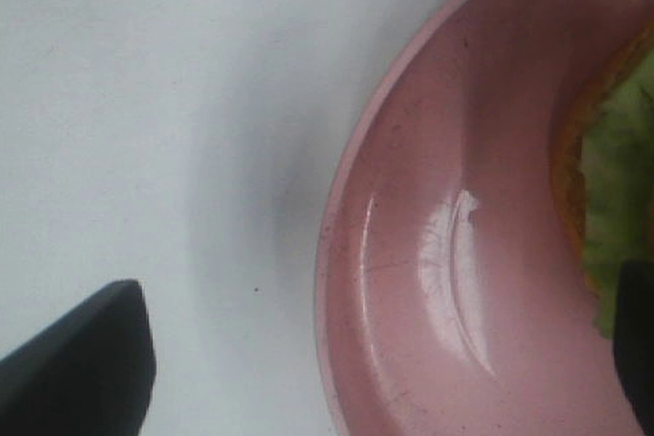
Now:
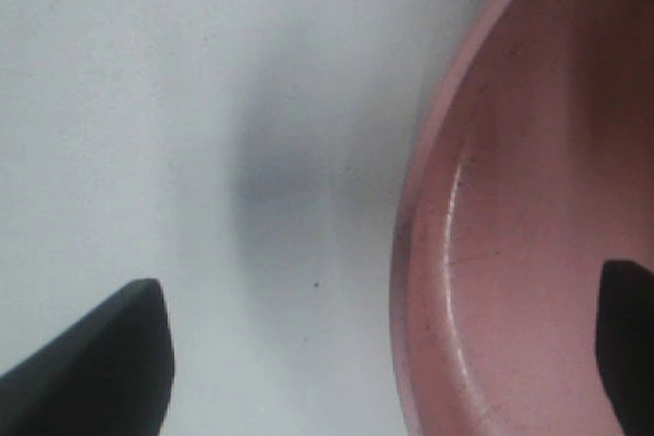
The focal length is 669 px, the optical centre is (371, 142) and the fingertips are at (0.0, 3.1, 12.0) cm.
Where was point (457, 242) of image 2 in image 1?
[373, 252]
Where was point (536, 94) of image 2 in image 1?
[435, 134]
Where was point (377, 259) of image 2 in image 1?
[307, 268]
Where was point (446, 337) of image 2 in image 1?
[362, 332]
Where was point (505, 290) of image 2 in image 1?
[411, 293]
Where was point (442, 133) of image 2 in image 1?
[360, 162]
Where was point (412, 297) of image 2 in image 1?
[334, 298]
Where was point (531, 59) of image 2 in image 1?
[430, 107]
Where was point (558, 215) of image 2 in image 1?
[454, 231]
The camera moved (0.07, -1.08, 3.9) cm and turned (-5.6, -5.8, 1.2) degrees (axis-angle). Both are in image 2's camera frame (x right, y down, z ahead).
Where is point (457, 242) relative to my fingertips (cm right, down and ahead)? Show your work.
Same point in image 1: (373, 252)
Lens distortion: small
With the camera's turn undone = (373, 252) rotated by (5.6, 5.8, -1.2) degrees = (442, 185)
Parallax in y = 185 − 242 = -57 px
Pixels from centre = 185 − 142 = 43 px
Depth = (focal length × move down − pixels from centre × move ahead) / parallax = (669 × (-1.08) − 43 × 3.9) / (-57) = (-722.52 − 167.7) / (-57) = -890.22 / (-57) = 15.6 cm
Right of the camera = (x − centre x) × depth / focal length = (457 − 371) × 15.6 / 669 = 2.0 cm
Down from the camera = (y − centre y) × depth / focal length = (242 − 142) × 15.6 / 669 = 2.3 cm
From the fingertips = (right, down, depth) − fingertips = (2.0, 2.3, 15.6) − (0.0, 3.1, 12.0) = (2.0, -0.8, 3.6) cm
Between the fingers? no
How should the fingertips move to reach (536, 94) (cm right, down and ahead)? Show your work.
Same point in image 1: (435, 134)
Lens distortion: small
With the camera's turn undone = (435, 134) rotated by (5.6, 5.8, -1.2) degrees = (504, 66)
Parallax in x = 504 − 536 = -32 px
Pixels from centre = 504 − 371 = 133 px
Depth = (focal length × move right − pixels from centre × move ahead) / parallax = (669 × 0.07 − 133 × 3.9) / (-32) = (46.83 − 518.7) / (-32) = -471.87 / (-32) = 14.7 cm
Right of the camera = (x − centre x) × depth / focal length = (536 − 371) × 14.7 / 669 = 3.6 cm
Down from the camera = (y − centre y) × depth / focal length = (94 − 142) × 14.7 / 669 = -1.1 cm
From the fingertips = (right, down, depth) − fingertips = (3.6, -1.1, 14.7) − (0.0, 3.1, 12.0) = (3.6, -4.2, 2.7) cm
Between the fingers? no
